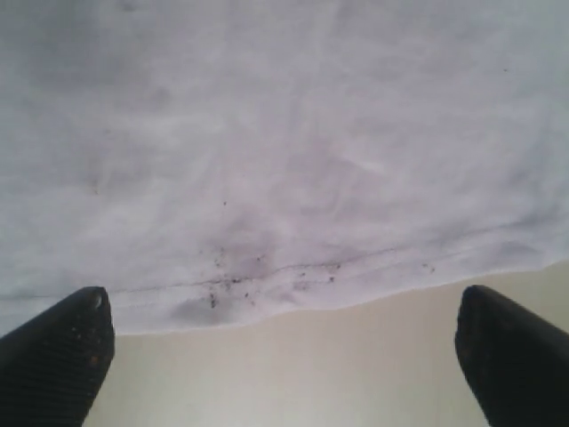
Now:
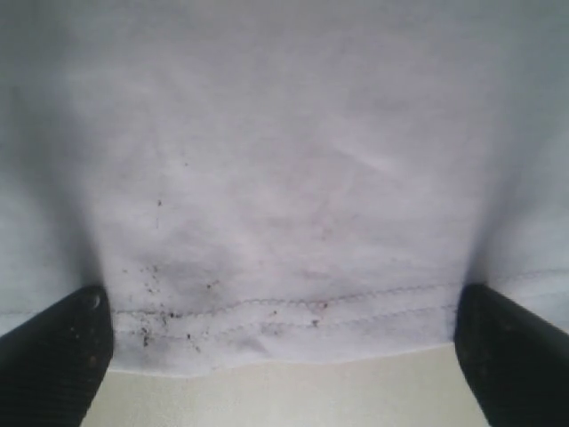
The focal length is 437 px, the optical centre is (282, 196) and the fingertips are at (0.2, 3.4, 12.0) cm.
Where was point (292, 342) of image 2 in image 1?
[316, 294]
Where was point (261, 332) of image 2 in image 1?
[294, 288]
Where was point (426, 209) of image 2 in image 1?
[404, 195]
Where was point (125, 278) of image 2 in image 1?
[201, 258]
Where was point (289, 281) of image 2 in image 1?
[313, 251]
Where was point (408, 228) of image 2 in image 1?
[392, 208]
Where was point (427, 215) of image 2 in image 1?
[405, 199]
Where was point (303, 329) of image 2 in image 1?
[323, 284]
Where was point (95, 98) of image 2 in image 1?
[180, 135]
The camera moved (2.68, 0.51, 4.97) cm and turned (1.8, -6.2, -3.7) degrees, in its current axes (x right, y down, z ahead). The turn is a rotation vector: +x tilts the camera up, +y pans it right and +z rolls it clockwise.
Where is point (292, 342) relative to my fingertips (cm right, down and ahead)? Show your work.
In image 1: (316, 294)
Lens distortion: small
With the camera's turn undone = (316, 294) rotated by (-1.8, 6.2, 3.7) degrees = (358, 314)
Shift in x = 358 − 292 = 66 px
Pixels from centre = 358 − 282 = 76 px
Depth = (focal length × move right − pixels from centre × move ahead) / shift = (437 × 2.68 − 76 × 4.97) / 66 = (1171.16 − 377.72) / 66 = 793.44 / 66 = 12.0 cm
Right of the camera = (x − centre x) × depth / focal length = (292 − 282) × 12.0 / 437 = 0.3 cm
Down from the camera = (y − centre y) × depth / focal length = (342 − 196) × 12.0 / 437 = 4.0 cm
Offset = (right, down, depth) − fingertips = (0.3, 4.0, 12.0) − (0.2, 3.4, 12.0) = (0.1, 0.6, 0.0) cm
Between the fingers? yes
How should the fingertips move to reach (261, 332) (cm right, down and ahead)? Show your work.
In image 1: (294, 288)
Lens distortion: small
With the camera's turn undone = (294, 288) rotated by (-1.8, 6.2, 3.7) degrees = (335, 305)
Shift in x = 335 − 261 = 74 px
Pixels from centre = 335 − 282 = 53 px
Depth = (focal length × move right − pixels from centre × move ahead) / shift = (437 × 2.68 − 53 × 4.97) / 74 = (1171.16 − 263.41) / 74 = 907.75 / 74 = 12.3 cm
Right of the camera = (x − centre x) × depth / focal length = (261 − 282) × 12.3 / 437 = -0.6 cm
Down from the camera = (y − centre y) × depth / focal length = (332 − 196) × 12.3 / 437 = 3.8 cm
Offset = (right, down, depth) − fingertips = (-0.6, 3.8, 12.3) − (0.2, 3.4, 12.0) = (-0.8, 0.4, 0.3) cm
Between the fingers? yes
